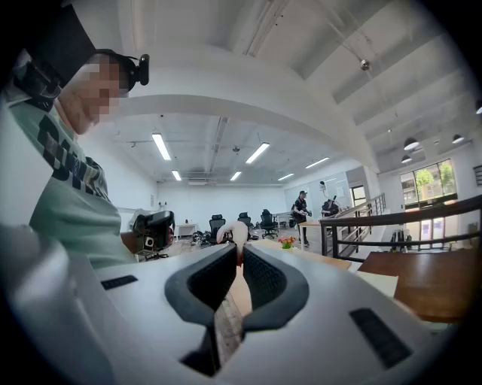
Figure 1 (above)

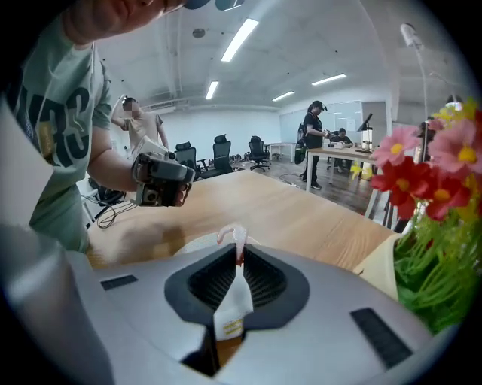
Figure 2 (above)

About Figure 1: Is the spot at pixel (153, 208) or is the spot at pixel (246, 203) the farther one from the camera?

the spot at pixel (246, 203)

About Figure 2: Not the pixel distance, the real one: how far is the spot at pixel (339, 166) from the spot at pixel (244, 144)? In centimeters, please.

415 cm

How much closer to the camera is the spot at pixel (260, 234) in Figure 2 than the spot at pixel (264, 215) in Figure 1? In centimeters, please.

473 cm

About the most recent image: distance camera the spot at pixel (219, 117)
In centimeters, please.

464 cm

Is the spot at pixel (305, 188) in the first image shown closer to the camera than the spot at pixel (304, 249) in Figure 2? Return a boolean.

false

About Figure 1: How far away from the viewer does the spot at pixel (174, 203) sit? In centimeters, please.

568 cm

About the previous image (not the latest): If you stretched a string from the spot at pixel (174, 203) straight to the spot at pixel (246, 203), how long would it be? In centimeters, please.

399 cm

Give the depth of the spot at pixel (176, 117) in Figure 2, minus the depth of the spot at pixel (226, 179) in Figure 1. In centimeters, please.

-237 cm

